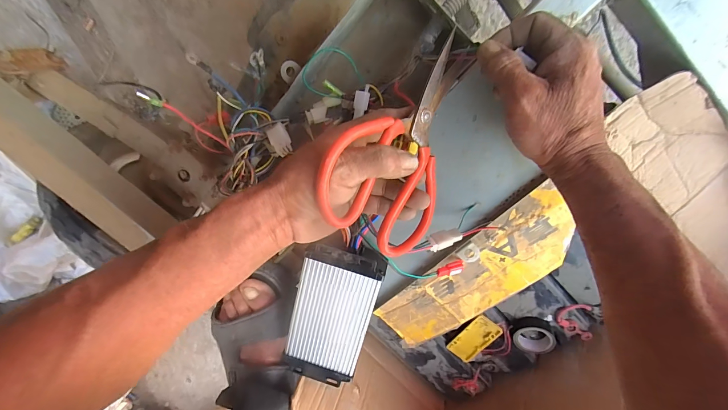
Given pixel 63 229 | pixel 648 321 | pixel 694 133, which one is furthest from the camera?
pixel 63 229

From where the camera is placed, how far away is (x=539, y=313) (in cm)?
43.7

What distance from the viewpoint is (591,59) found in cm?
23.7

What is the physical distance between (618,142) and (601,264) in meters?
0.174

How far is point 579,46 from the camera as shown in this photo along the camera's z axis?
0.237 metres

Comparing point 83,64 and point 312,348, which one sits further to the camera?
point 83,64

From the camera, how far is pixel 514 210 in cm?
35.3

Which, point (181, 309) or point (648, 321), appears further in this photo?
point (181, 309)

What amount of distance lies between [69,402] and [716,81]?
569 millimetres

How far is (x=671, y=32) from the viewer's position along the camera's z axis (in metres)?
0.289

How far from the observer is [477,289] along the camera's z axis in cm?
41.0

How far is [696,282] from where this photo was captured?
18.9 cm

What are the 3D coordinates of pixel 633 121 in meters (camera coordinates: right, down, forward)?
(0.266, -0.082, 0.330)

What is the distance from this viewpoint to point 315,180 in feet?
0.787

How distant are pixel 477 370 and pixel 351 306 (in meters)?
0.237

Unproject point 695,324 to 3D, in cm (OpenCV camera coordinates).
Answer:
(18.2, 6.6, 18.3)

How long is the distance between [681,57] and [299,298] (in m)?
0.439

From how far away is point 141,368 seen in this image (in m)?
0.244

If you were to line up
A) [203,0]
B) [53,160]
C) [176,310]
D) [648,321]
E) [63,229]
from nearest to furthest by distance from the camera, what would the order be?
[648,321], [176,310], [53,160], [63,229], [203,0]

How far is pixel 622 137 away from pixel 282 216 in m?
0.341

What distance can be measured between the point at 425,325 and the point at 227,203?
32.0 cm

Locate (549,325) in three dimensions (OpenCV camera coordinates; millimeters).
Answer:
(244, 158, 437)

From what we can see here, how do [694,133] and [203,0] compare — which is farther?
[203,0]
